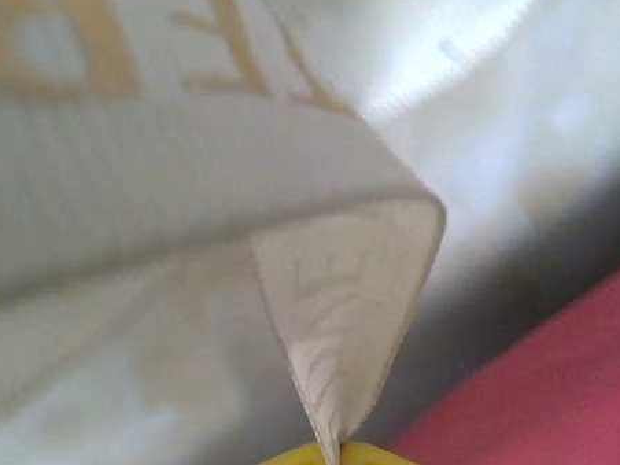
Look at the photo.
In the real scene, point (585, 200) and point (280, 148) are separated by 7.0 cm, point to point.
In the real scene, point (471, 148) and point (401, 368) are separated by 5.9 cm, point to point.
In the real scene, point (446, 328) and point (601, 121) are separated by 5.3 cm, point to point.
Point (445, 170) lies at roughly 8.9 cm from the camera.
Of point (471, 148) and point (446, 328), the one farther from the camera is point (446, 328).
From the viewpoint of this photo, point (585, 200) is 10.9 cm away.
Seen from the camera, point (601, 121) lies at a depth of 9.6 cm.
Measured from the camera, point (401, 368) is 12.5 cm away.
